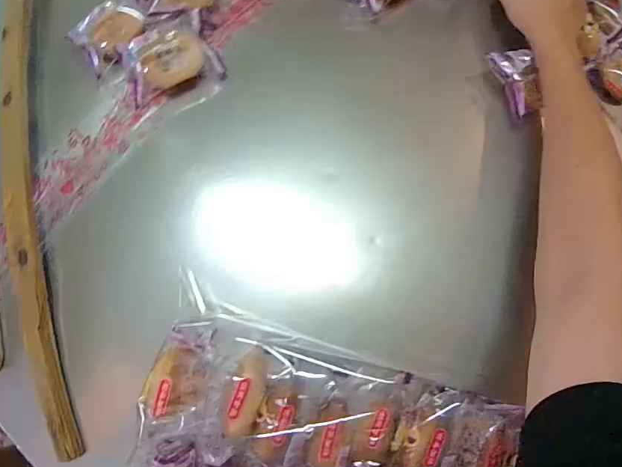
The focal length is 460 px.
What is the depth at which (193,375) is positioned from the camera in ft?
0.94

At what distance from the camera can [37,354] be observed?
0.32 meters

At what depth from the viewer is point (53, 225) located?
367mm

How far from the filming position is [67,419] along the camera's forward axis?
1.034ft

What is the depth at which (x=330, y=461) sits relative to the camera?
10.68 inches

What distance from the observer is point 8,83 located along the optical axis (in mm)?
365

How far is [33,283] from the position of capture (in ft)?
1.09

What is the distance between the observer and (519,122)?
1.282ft
